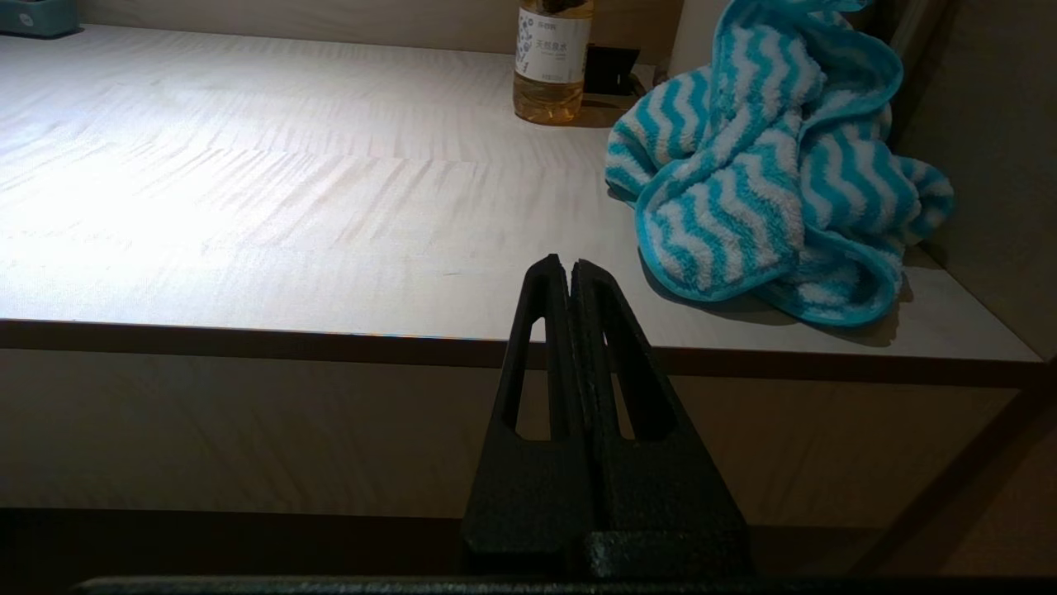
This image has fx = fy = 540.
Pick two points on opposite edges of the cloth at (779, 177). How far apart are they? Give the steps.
Actual size ≈ 19.2 cm
Edges: (714, 37), (849, 326)
Size in pixels = √((849 - 714)² + (326 - 37)²) = 319 px
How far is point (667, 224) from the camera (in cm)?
31.7
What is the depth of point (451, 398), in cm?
29.0
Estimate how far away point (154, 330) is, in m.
0.26
